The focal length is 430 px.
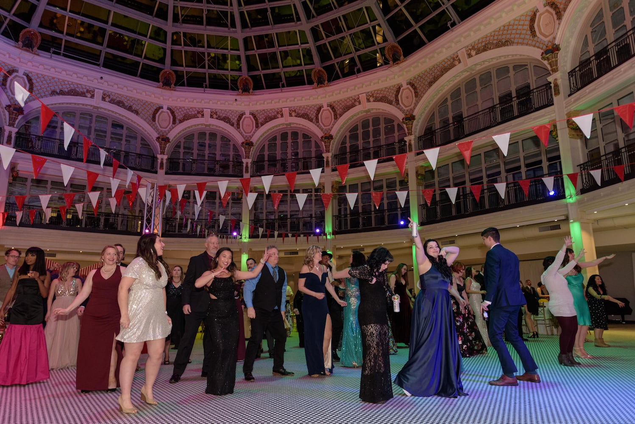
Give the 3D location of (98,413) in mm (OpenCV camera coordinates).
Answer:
(-1804, 1664, 3516)

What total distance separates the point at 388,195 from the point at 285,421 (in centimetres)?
1420

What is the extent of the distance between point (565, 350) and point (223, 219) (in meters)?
11.1

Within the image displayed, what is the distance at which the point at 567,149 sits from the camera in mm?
11320

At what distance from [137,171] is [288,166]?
6062mm

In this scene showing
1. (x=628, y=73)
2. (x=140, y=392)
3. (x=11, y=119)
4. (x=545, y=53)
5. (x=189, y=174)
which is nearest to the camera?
(x=140, y=392)

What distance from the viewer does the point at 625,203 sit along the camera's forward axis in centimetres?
970

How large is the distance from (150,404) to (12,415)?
1028 millimetres

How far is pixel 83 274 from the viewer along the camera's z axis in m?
7.53

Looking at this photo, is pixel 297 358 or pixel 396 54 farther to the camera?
pixel 396 54

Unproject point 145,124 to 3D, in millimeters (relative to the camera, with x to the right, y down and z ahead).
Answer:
(-7062, -3614, 17500)

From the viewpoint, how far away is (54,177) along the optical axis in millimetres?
15797

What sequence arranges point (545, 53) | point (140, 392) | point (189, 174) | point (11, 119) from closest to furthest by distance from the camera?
point (140, 392), point (545, 53), point (11, 119), point (189, 174)

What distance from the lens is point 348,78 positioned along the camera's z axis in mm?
17031

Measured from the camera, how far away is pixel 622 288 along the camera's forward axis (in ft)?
47.4

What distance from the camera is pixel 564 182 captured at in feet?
36.9

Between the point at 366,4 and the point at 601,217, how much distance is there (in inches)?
417

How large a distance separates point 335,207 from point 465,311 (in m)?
11.5

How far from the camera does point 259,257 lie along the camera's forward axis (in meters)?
18.7

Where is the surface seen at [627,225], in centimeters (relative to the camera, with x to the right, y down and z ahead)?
(876, 39, 1205)

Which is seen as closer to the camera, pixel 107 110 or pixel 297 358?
pixel 297 358

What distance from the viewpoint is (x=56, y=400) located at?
3996 millimetres

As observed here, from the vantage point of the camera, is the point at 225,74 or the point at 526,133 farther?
the point at 225,74
